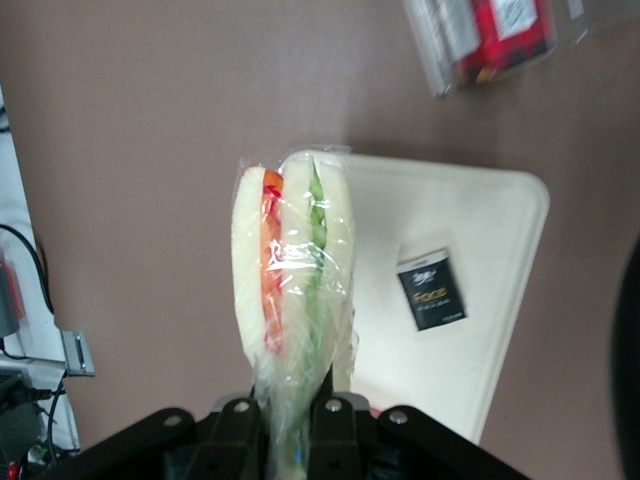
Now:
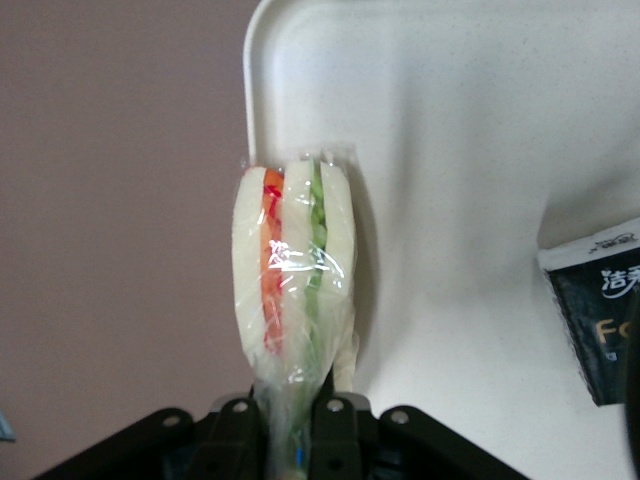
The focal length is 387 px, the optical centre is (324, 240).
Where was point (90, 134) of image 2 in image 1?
[188, 199]
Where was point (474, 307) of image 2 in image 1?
[370, 289]
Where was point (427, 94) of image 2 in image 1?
[351, 199]
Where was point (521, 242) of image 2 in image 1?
[388, 261]
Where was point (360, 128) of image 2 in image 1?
hidden
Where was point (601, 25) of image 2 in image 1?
[413, 183]
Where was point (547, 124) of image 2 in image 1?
[396, 215]
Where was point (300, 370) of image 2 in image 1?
moved
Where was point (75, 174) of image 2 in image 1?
[175, 218]
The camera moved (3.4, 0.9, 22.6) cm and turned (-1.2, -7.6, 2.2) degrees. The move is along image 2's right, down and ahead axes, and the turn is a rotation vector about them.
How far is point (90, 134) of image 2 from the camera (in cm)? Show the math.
In image 1: (188, 199)
Lens distortion: small
Corrected for the turn = (188, 199) rotated by (1.2, 7.6, -2.2) degrees = (242, 197)
Shift in x = 242 - 90 = 152 px
Pixels from centre = 242 - 324 = -82 px
Depth = (focal length * move right - pixels from centre * move ahead) / shift = (387 * 3.4 - (-82) * 22.6) / 152 = (1315.8 - (-1853.2)) / 152 = 3169 / 152 = 20.8 cm
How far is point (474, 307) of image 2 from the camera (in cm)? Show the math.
In image 1: (370, 289)
Lens distortion: small
Corrected for the turn = (370, 289) rotated by (1.2, 7.6, -2.2) degrees = (425, 279)
Shift in x = 425 - 474 = -49 px
Pixels from centre = 425 - 324 = 101 px
Depth = (focal length * move right - pixels from centre * move ahead) / shift = (387 * 3.4 - 101 * 22.6) / (-49) = (1315.8 - 2282.6) / (-49) = -966.8 / (-49) = 19.7 cm
